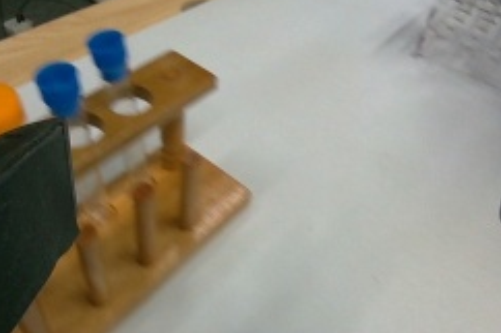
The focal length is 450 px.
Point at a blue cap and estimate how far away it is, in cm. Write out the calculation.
Location: (59, 73)
Endpoints: (40, 89), (79, 89)
Apparent size = 79 - 40 = 39 px
True size ≈ 1.4 cm
Distance = focal length × true size / apparent size = 450 × 1.4 / 39 = 16.2 cm
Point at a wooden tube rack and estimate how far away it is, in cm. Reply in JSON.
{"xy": [85, 311], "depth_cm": 21.3}
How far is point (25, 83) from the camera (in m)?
0.380
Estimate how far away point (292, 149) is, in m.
0.327
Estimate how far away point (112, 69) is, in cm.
19.6
